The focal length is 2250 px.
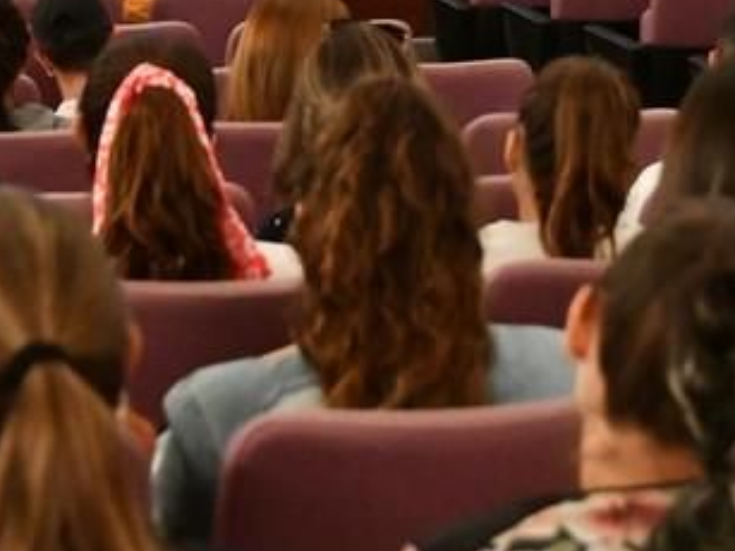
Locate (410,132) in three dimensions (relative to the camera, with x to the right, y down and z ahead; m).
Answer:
(0.05, -0.15, 2.38)

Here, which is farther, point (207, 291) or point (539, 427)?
point (207, 291)

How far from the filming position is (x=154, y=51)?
11.6 ft

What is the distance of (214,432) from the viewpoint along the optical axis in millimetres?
2412

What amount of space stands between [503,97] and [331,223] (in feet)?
8.48

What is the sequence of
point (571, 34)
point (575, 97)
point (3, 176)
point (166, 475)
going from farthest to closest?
1. point (571, 34)
2. point (3, 176)
3. point (575, 97)
4. point (166, 475)

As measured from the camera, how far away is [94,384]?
1.59m

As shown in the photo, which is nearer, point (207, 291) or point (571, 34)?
point (207, 291)

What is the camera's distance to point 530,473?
2077mm

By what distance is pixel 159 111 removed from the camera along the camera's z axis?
2.96m

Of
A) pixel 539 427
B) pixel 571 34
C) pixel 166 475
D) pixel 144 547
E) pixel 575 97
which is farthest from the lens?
pixel 571 34

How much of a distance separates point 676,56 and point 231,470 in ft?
16.4

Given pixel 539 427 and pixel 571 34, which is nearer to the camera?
pixel 539 427

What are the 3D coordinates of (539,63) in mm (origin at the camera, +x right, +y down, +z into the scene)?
(590, -724, 7686)

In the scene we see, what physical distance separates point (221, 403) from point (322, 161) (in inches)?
11.0

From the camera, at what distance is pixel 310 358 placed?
2.37 m

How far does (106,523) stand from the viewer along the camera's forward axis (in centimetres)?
147

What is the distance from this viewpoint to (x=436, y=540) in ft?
5.86

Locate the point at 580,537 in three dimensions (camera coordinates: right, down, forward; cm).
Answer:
(16, 20, 174)

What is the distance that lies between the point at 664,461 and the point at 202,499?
79 cm

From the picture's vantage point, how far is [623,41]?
705 centimetres

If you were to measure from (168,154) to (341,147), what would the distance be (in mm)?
593

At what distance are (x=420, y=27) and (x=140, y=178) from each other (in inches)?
278
